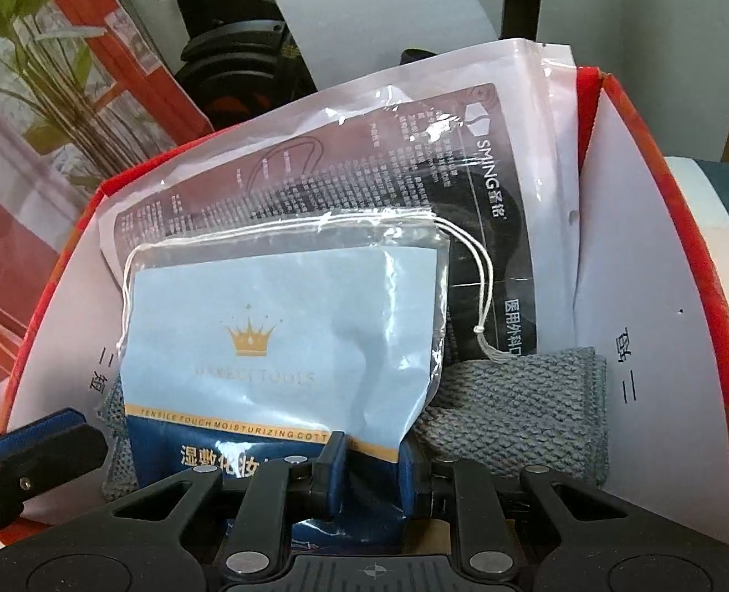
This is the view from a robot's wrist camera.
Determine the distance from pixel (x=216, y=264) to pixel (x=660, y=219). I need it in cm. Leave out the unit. 18.1
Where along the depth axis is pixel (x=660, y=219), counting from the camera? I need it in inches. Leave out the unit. 4.4
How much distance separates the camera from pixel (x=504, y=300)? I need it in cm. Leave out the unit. 17.2
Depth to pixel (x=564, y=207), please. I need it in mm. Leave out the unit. 165
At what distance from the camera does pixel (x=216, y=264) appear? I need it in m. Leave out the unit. 0.182
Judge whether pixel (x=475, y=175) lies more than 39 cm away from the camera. nope
